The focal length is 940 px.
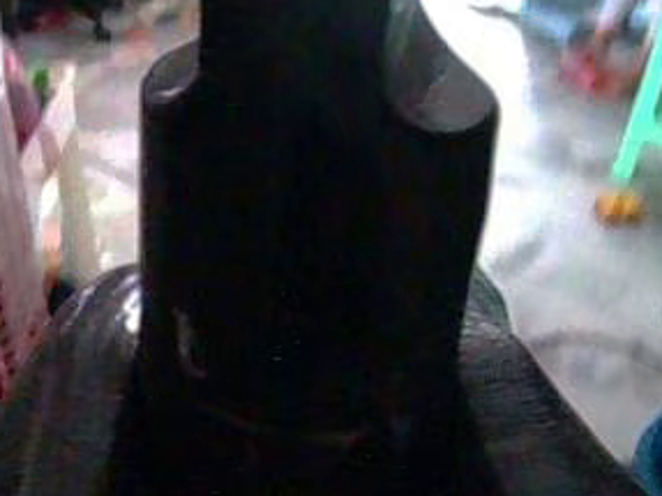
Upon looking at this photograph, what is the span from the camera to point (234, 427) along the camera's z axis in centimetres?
6.5

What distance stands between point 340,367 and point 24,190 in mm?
956

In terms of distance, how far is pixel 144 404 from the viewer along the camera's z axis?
7.0 cm

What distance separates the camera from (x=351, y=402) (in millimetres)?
64

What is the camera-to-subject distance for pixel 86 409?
0.066 metres

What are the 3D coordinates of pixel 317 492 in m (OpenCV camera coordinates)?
(-0.001, 0.017, 0.067)

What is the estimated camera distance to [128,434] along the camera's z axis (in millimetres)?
67

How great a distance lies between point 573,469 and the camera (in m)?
0.066

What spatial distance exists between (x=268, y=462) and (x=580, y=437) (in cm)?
2.2

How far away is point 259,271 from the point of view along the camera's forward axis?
0.060 meters

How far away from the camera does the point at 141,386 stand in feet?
0.229

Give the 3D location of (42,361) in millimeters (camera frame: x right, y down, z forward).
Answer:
(-23, 9, 72)

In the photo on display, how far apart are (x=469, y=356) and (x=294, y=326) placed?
0.78 inches

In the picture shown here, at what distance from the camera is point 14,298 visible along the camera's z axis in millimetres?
894

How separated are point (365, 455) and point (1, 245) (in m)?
0.848

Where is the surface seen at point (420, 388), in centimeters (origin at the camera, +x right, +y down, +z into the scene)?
(0.6, 1.0, 6.6)
